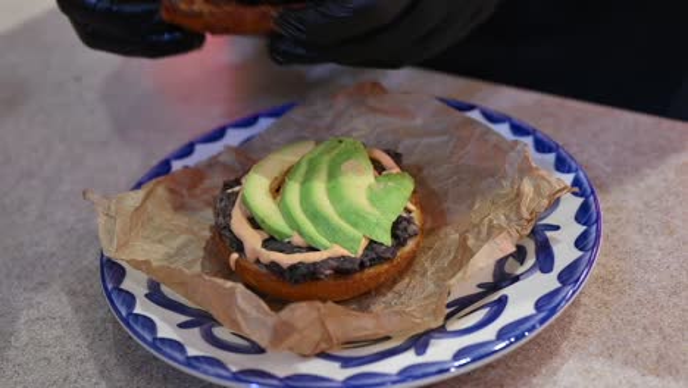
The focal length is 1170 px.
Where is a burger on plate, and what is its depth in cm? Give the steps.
Location: (319, 221)
Endpoints: (215, 234), (419, 207)
Span in pixels = √((419 - 215)² + (234 - 207)²) = 206 px
Real span ≈ 11.3 cm
Distance = focal length · real span / span in pixels = 1170 · 11.3 / 206 = 64.2 cm
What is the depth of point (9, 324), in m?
0.662
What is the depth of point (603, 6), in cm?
85.3
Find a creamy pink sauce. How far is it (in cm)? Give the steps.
Location: (296, 238)
Endpoints: (230, 257), (400, 171)
Span in pixels = √((400 - 230)² + (257 - 171)²) = 191 px
Real span ≈ 10.4 cm
Distance = focal length · real span / span in pixels = 1170 · 10.4 / 191 = 63.7 cm
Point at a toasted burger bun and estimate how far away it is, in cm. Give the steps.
Location: (334, 281)
Endpoints: (246, 284), (415, 256)
Span in pixels = √((415 - 246)² + (284 - 256)²) = 171 px
Real span ≈ 9.2 cm
Distance = focal length · real span / span in pixels = 1170 · 9.2 / 171 = 62.9 cm
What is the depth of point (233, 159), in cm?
74.7
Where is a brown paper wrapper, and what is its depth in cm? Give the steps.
Location: (447, 185)
Endpoints: (112, 256), (566, 185)
Span in pixels = √((566 - 112)² + (256 - 185)²) = 460 px
Real span ≈ 26.5 cm
Distance = focal length · real span / span in pixels = 1170 · 26.5 / 460 = 67.4 cm
